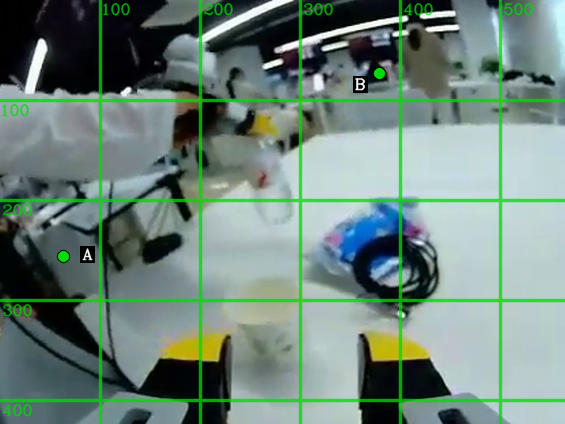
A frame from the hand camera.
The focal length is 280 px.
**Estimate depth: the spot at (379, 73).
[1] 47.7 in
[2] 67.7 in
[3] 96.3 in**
3

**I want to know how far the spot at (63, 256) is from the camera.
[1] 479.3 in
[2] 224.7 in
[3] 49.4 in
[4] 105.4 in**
3

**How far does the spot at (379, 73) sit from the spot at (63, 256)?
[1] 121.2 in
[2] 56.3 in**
1

